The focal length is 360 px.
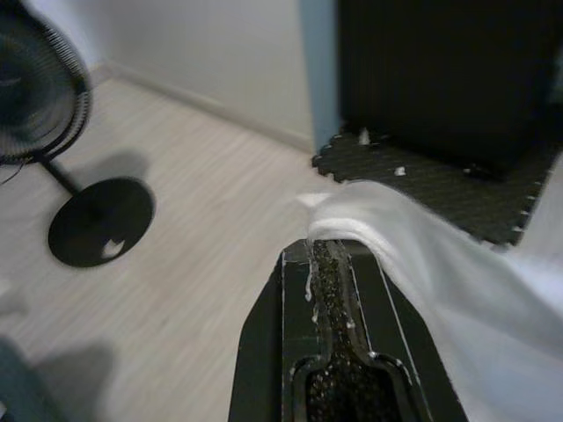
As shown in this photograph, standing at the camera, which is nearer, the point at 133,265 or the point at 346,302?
the point at 346,302

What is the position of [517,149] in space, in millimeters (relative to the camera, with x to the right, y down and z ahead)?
(570, -156, 871)

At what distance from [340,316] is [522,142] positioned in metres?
1.01

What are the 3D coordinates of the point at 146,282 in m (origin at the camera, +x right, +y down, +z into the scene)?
(-0.360, 0.182, 0.943)

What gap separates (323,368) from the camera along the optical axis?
60 mm

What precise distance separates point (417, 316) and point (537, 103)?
0.97 metres

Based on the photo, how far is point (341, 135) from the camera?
109.7 cm

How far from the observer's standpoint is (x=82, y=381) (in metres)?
0.84

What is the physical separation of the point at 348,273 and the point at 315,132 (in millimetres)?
974

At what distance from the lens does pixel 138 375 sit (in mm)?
830

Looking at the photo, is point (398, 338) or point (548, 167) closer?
point (398, 338)

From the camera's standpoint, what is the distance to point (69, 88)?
2.629ft

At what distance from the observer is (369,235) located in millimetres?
96

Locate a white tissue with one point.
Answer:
(423, 264)

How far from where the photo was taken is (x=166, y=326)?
2.854ft

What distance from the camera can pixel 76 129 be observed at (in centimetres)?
83.7

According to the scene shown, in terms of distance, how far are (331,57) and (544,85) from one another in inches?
19.27
